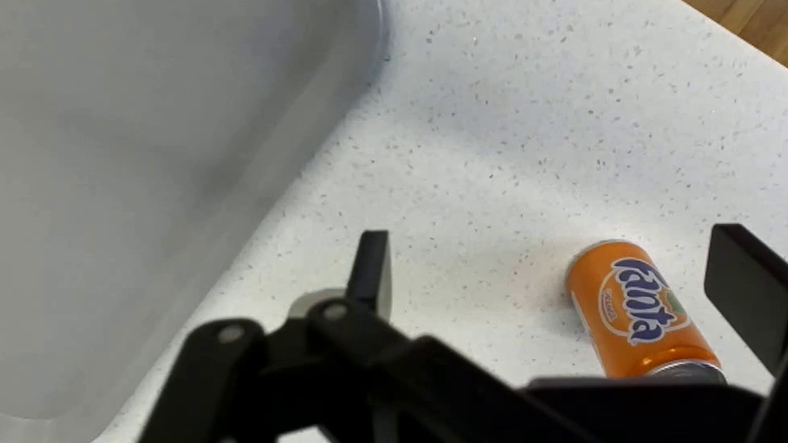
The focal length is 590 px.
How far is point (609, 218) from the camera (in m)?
0.369
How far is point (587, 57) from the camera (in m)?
0.314
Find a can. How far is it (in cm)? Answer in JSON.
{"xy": [634, 309], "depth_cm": 32.4}
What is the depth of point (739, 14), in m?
1.257
